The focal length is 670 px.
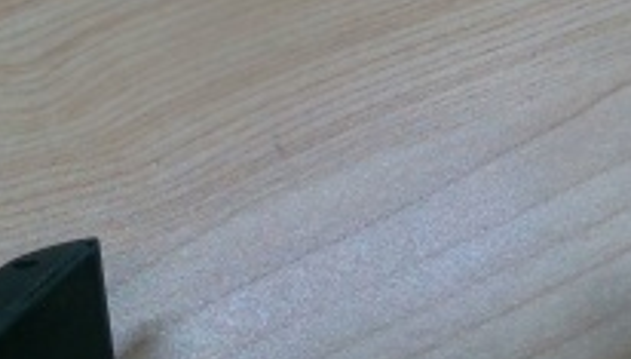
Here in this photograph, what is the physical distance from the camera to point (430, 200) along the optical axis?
115 mm

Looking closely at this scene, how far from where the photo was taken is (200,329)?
104mm

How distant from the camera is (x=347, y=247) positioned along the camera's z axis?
0.362 feet

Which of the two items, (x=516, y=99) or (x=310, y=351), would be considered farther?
(x=516, y=99)

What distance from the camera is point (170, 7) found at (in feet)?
0.457

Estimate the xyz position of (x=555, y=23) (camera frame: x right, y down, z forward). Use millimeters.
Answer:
(49, -31, 136)

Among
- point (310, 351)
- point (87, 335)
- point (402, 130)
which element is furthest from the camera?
point (402, 130)

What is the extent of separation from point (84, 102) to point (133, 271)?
37mm

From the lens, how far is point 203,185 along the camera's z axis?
117mm

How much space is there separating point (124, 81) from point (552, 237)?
0.084 meters

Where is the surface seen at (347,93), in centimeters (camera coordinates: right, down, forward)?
(0.6, -1.6, 12.7)

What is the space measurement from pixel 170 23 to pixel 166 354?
6.8cm

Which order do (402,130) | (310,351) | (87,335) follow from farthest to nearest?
(402,130), (310,351), (87,335)

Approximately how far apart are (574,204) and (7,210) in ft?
0.320

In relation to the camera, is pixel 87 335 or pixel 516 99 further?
pixel 516 99

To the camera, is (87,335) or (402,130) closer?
(87,335)

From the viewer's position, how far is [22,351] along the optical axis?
6.9 cm

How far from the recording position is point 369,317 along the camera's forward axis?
0.341 feet

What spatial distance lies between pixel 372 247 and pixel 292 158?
0.022 metres

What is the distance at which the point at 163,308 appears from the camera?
0.106m

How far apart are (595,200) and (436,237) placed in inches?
1.14

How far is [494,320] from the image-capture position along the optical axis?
0.103m

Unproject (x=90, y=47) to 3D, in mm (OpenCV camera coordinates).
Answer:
(-44, -26, 134)
